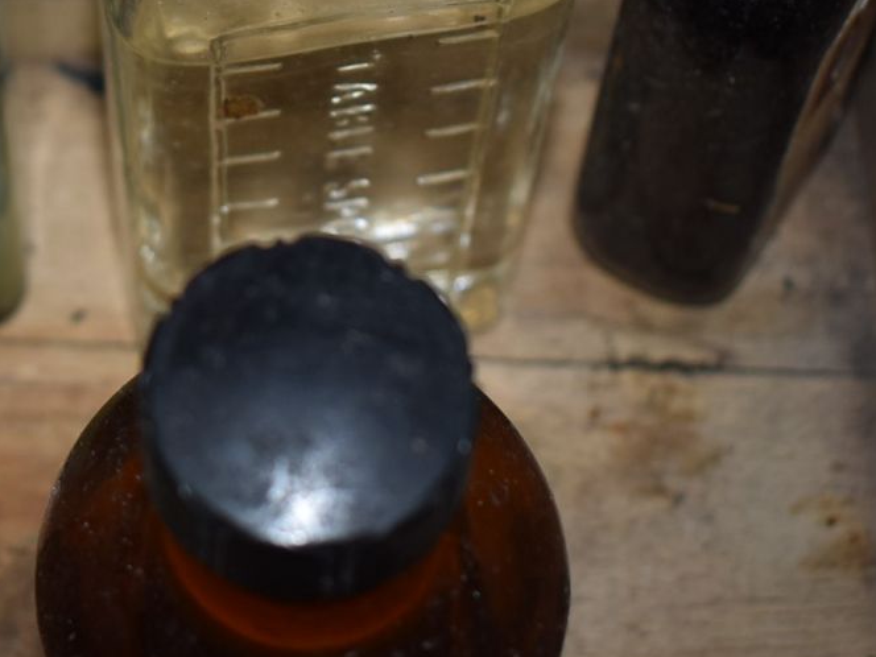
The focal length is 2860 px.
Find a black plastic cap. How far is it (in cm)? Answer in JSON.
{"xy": [308, 420], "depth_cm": 31.8}
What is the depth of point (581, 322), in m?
0.50
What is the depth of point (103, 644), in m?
0.37
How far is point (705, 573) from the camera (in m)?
0.47
